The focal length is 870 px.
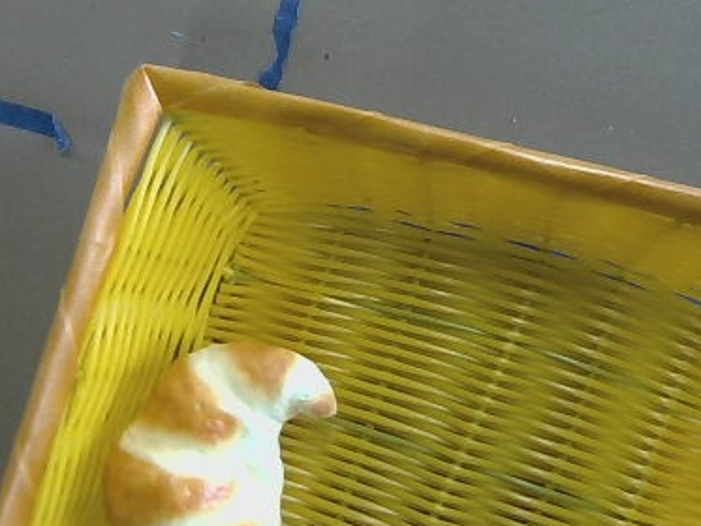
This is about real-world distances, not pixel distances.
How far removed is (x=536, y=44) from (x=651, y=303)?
113 mm

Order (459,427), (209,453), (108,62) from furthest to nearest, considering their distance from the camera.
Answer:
(108,62) > (459,427) > (209,453)

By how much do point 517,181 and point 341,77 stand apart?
109 mm

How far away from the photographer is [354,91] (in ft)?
1.17

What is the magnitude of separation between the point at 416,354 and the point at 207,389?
8.1 centimetres

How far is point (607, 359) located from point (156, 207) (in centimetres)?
17.7

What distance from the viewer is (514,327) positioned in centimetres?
33.5

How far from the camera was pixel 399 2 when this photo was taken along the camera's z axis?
35.4cm

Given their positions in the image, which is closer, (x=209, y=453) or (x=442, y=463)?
(x=209, y=453)

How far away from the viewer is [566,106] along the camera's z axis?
1.118 ft

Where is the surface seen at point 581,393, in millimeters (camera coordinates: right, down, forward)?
(88, 50, 330)

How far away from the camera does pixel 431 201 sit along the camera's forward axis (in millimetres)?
320

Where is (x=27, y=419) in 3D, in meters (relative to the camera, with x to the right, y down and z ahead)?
(-0.107, 0.052, 0.303)

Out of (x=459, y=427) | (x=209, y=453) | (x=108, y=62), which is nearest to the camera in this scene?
(x=209, y=453)

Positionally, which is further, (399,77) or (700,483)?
(399,77)

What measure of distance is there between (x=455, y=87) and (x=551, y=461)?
0.15 meters

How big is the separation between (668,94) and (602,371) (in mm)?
112

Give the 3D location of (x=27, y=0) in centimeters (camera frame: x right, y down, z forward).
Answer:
(-14.3, -11.6, 38.6)

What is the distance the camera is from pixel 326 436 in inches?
13.70

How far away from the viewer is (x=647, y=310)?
32.5cm

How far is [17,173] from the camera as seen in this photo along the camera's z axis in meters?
0.38

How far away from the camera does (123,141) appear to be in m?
0.30

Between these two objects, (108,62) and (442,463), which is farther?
(108,62)
